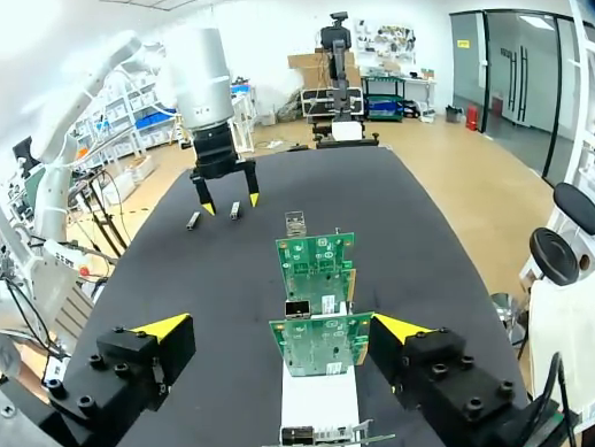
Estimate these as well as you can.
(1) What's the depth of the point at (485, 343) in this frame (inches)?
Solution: about 8.3 inches
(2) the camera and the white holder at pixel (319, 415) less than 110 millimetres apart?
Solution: no
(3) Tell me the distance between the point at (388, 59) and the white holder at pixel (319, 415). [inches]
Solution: about 178.8 inches
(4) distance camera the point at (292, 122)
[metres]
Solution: about 3.700 metres
